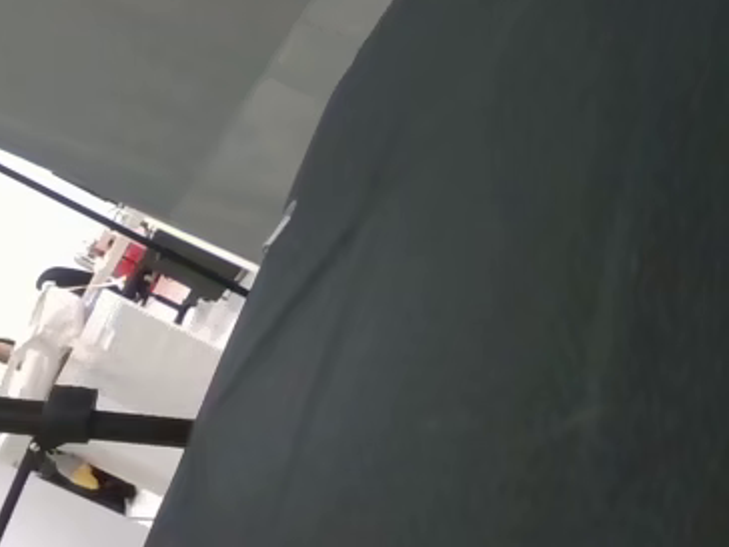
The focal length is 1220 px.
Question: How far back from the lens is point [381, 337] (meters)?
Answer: 0.449 meters

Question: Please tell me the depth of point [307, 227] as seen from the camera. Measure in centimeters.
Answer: 74.3 centimeters

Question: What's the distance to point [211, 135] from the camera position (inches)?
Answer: 83.3 inches

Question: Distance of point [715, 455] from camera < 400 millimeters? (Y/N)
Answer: Y

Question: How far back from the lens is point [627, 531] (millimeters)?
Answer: 223 millimeters

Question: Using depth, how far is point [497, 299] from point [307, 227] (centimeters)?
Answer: 40.0 centimeters

